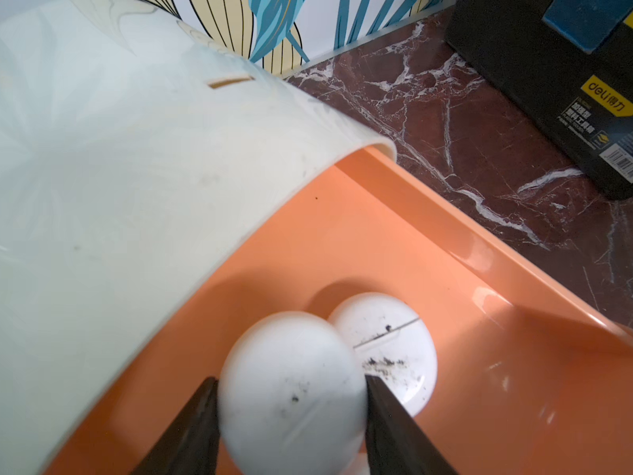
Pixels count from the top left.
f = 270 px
In this image, the depth of the point at column 157, row 352 is roughly 12.0 cm.
The scene depth at the point at column 16, row 120 is 8.5 cm.
The picture puts the point at column 60, row 246 at a depth of 6.7 cm.
In camera coordinates, the point at column 127, row 34 has a depth of 10.8 cm.
Between the point at column 273, row 282 and the point at column 115, row 368, the one closer to the camera is the point at column 115, row 368.
